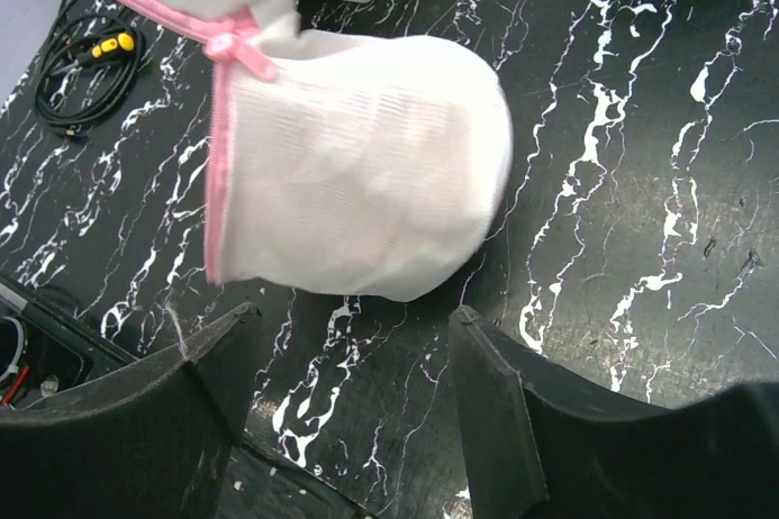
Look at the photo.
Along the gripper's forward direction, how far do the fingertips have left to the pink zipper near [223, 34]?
About 10.2 centimeters.

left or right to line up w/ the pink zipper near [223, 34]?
Left.

